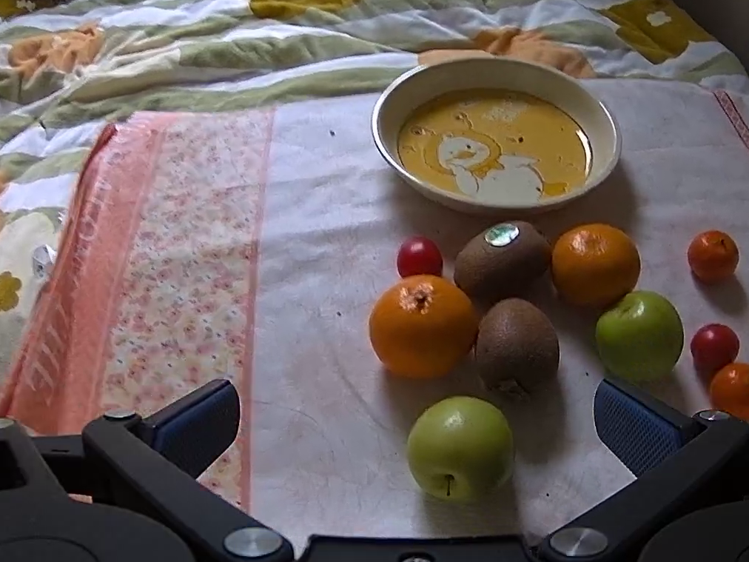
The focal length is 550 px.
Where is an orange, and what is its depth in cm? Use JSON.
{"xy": [422, 324], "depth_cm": 29.7}
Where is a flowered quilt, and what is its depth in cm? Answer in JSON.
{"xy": [7, 90], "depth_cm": 86.0}
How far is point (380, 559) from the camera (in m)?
0.060
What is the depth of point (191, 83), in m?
0.873
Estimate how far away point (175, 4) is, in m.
1.033
